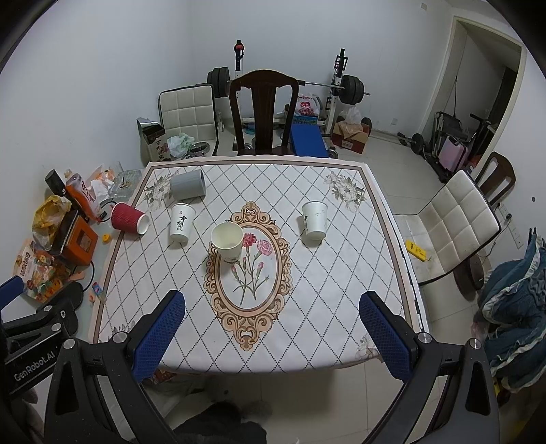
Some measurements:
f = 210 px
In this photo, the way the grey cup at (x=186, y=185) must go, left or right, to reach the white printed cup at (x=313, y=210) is right.
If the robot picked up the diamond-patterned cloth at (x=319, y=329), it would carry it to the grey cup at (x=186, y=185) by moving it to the left in the frame.
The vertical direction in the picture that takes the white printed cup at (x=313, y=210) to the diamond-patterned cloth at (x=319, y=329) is down.
